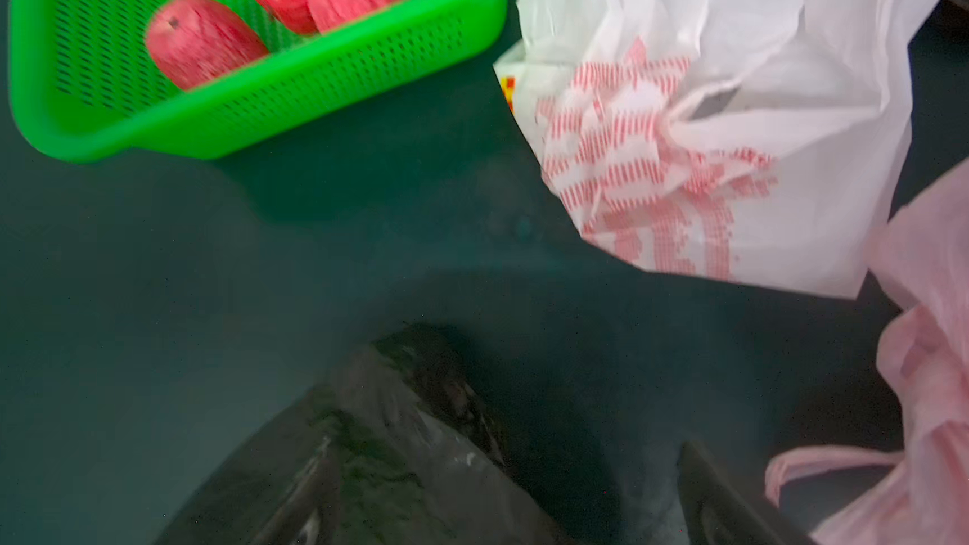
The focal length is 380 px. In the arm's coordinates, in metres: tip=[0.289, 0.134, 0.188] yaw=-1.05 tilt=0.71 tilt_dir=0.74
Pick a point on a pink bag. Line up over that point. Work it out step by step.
Pink bag: pixel (945, 519)
Going straight down, the gripper lands at: (546, 390)
Gap right in the image ≈ 0.135 m
Gap up in the image ≈ -0.022 m
Image right, in the arm's axes = (cos(yaw), sin(yaw)) = (cos(-1.05), sin(-1.05)) = (0.498, -0.867)
Image up, in the arm's axes = (-sin(yaw), cos(yaw)) = (0.867, 0.498)
Move = gap right * image right + gap up * image up = 0.135 * (0.498, -0.867) + (-0.022) * (0.867, 0.498) = (0.048, -0.128) m
New position = tip + move = (0.289, 0.134) + (0.048, -0.128) = (0.337, 0.006) m
Distance to move = sqrt(0.048^2 + (-0.128)^2) = 0.137 m
Lined up before the move (within 0.02 m)? 0.137 >= 0.02, so no
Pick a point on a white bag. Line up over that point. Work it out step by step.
White bag: pixel (704, 85)
Going straight down, the gripper lands at: (546, 390)
Gap right in the image ≈ 0.094 m
Gap up in the image ≈ 0.159 m
Image right, in the arm's axes = (cos(yaw), sin(yaw)) = (cos(-1.05), sin(-1.05)) = (0.498, -0.867)
Image up, in the arm's axes = (-sin(yaw), cos(yaw)) = (0.867, 0.498)
Move = gap right * image right + gap up * image up = 0.094 * (0.498, -0.867) + 0.159 * (0.867, 0.498) = (0.185, -0.002) m
New position = tip + move = (0.289, 0.134) + (0.185, -0.002) = (0.474, 0.132) m
Distance to move = sqrt(0.185^2 + (-0.002)^2) = 0.185 m
Lined up before the move (within 0.02 m)? 0.185 >= 0.02, so no
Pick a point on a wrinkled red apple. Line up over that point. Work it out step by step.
Wrinkled red apple: pixel (198, 39)
Going straight down, the gripper lands at: (546, 390)
Gap right in the image ≈ -0.248 m
Gap up in the image ≈ 0.232 m
Image right, in the arm's axes = (cos(yaw), sin(yaw)) = (cos(-1.05), sin(-1.05)) = (0.498, -0.867)
Image up, in the arm's axes = (-sin(yaw), cos(yaw)) = (0.867, 0.498)
Move = gap right * image right + gap up * image up = -0.248 * (0.498, -0.867) + 0.232 * (0.867, 0.498) = (0.078, 0.331) m
New position = tip + move = (0.289, 0.134) + (0.078, 0.331) = (0.367, 0.465) m
Distance to move = sqrt(0.078^2 + 0.331^2) = 0.340 m
Lined up before the move (within 0.02 m)? 0.340 >= 0.02, so no
